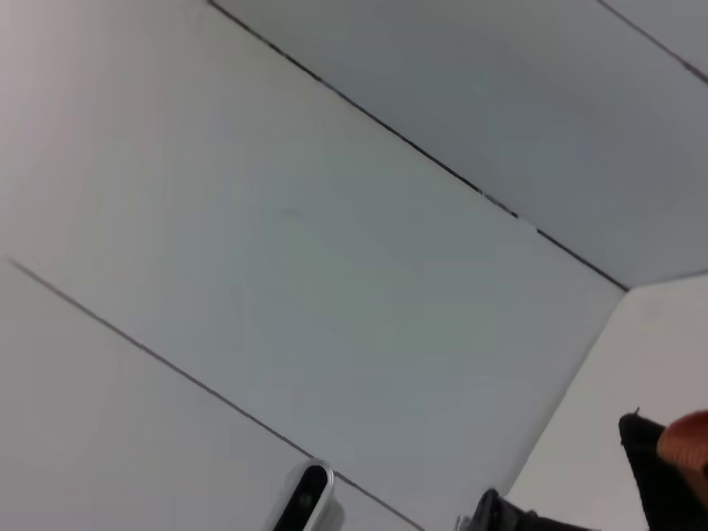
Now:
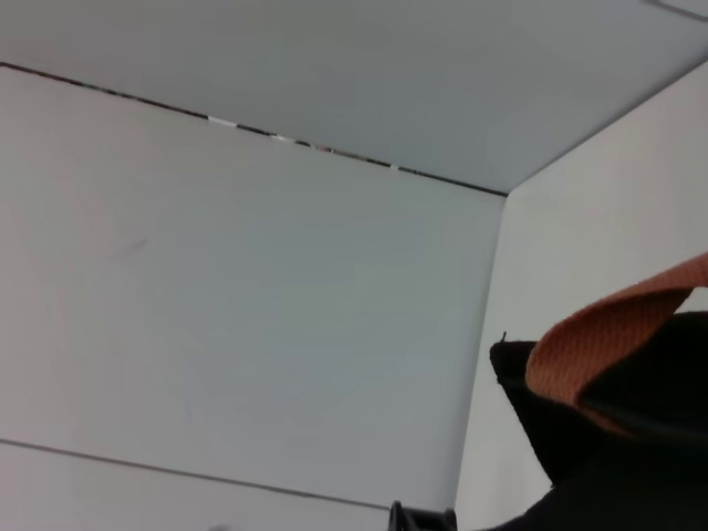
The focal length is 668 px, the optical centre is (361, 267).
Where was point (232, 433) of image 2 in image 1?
[308, 403]
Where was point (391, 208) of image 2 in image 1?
[516, 261]
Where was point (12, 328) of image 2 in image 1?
[165, 245]
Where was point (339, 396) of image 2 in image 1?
[409, 409]
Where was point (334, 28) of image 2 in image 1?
[541, 93]
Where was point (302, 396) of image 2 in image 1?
[378, 396]
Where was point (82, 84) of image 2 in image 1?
[295, 64]
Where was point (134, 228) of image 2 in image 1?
[292, 198]
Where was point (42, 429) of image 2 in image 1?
[157, 338]
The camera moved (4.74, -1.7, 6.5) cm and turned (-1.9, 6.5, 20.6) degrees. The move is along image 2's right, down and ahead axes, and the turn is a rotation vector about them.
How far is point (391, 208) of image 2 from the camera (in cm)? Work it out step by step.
Same point in image 1: (516, 261)
Lens distortion: small
With the camera's turn undone = (516, 261) rotated by (1.9, -6.5, -20.6) degrees = (424, 200)
Parallax in x = 424 - 391 = 33 px
Pixels from centre = 424 - 361 = 63 px
Depth = (focal length * move right - pixels from centre * move ahead) / parallax = (668 * 4.74 - 63 * 6.5) / 33 = (3166.32 - 409.5) / 33 = 2756.82 / 33 = 83.5 cm
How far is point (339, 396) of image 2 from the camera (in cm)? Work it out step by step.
Same point in image 1: (409, 409)
Lens distortion: small
With the camera's turn undone = (409, 409) rotated by (1.9, -6.5, -20.6) degrees = (377, 373)
Parallax in x = 377 - 339 = 38 px
Pixels from centre = 377 - 361 = 16 px
Depth = (focal length * move right - pixels from centre * move ahead) / parallax = (668 * 4.74 - 16 * 6.5) / 38 = (3166.32 - 104) / 38 = 3062.32 / 38 = 80.6 cm
